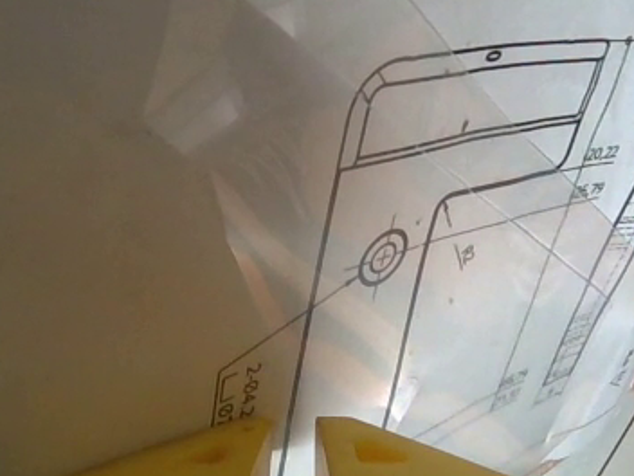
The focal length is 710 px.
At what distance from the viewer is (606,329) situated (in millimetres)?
145

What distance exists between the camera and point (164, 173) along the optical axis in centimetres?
6.4

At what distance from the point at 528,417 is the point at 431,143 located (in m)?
0.079

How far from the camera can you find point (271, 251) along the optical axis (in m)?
0.077

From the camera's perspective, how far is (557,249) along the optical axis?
116mm

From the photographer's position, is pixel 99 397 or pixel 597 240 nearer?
pixel 99 397

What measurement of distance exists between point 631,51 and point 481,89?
0.102 feet

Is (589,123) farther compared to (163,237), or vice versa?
(589,123)

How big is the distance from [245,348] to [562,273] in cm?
6.2

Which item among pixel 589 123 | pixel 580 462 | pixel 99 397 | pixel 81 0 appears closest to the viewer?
pixel 81 0

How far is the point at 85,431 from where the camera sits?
0.242 feet

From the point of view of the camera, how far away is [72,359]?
6.8cm

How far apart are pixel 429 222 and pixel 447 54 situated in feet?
0.074

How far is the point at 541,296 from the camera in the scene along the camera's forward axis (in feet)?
0.395

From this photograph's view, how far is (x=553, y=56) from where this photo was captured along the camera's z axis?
0.092 metres

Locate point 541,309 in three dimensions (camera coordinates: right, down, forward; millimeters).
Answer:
(37, 12, 122)

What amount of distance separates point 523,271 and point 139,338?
64 millimetres

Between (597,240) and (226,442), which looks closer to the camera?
(226,442)

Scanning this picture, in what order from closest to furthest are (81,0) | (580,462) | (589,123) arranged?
(81,0), (589,123), (580,462)

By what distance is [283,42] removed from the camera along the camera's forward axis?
65mm

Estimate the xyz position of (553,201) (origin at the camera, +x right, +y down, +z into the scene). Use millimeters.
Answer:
(35, -6, 109)

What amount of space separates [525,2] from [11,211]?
0.202ft

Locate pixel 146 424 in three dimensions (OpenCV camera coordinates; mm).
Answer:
(-19, 21, 79)
